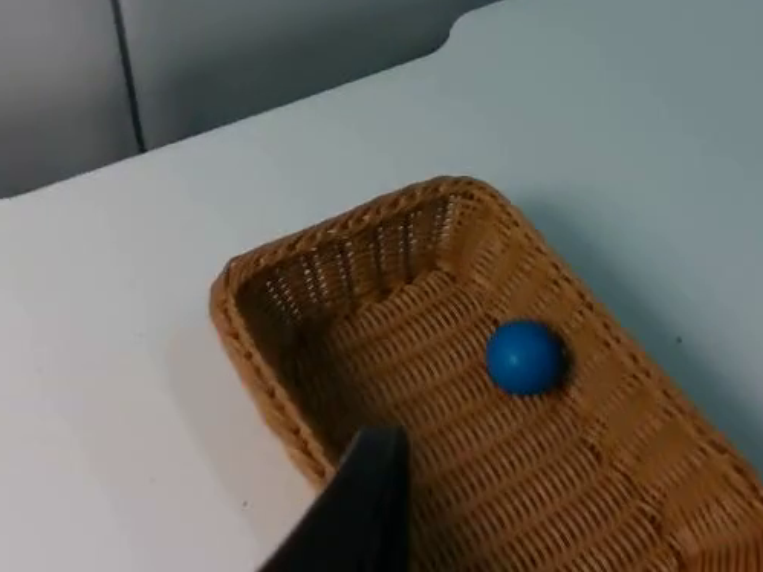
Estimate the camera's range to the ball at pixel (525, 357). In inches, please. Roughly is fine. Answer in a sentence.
From where the picture was taken, the ball at pixel (525, 357) is about 21 in away.
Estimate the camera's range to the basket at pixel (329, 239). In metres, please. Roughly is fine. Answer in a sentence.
The camera sees the basket at pixel (329, 239) at a depth of 0.55 m.
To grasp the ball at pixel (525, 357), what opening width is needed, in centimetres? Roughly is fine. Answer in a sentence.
Side to side, the width of the ball at pixel (525, 357) is about 5 cm.
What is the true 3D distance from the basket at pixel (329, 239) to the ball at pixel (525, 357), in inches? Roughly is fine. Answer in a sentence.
The distance from the basket at pixel (329, 239) to the ball at pixel (525, 357) is 5 in.
